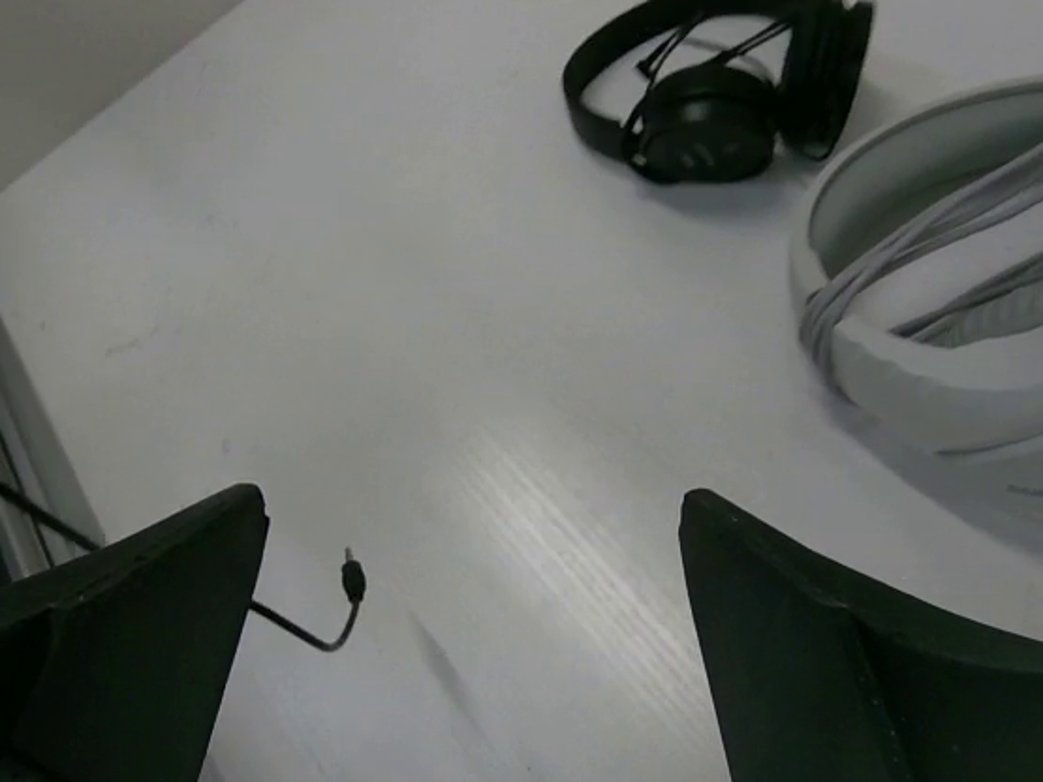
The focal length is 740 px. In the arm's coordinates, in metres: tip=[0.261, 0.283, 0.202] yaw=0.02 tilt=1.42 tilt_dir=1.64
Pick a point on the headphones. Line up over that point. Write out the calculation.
Headphones: pixel (709, 123)
Where the gripper would land: (617, 679)
Error right in the picture: about 0.072 m
Error up in the picture: about 0.239 m
Picture right, in the arm's axes = (cos(yaw), sin(yaw)) = (cos(0.02), sin(0.02)) = (1.000, 0.020)
Picture up, in the arm's axes = (-sin(yaw), cos(yaw)) = (-0.020, 1.000)
Move = error right * picture right + error up * picture up = 0.072 * (1.000, 0.020) + 0.239 * (-0.020, 1.000) = (0.067, 0.240) m
Goal = tip + move = (0.261, 0.283) + (0.067, 0.240) = (0.328, 0.523) m
Distance to move = sqrt(0.067^2 + 0.240^2) = 0.249 m
Already lined up (within 0.02 m)? 0.249 >= 0.02, so no
